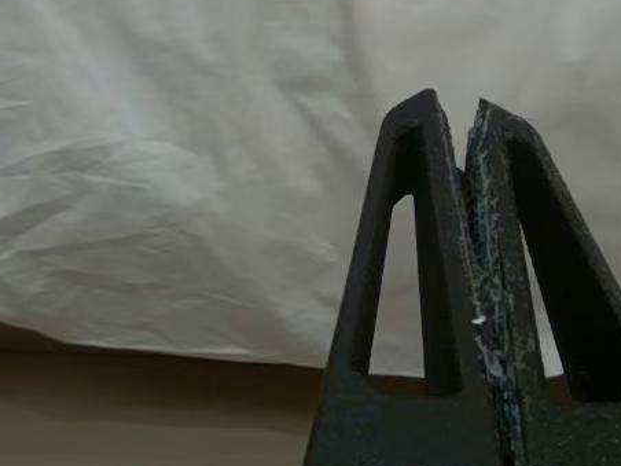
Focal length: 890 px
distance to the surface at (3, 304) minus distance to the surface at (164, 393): -24.5 centimetres
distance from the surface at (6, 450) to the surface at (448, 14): 65.0 centimetres
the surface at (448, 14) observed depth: 58.7 centimetres
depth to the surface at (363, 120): 61.0 centimetres
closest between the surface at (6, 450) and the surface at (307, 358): The surface at (307, 358)
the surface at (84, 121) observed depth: 64.2 centimetres
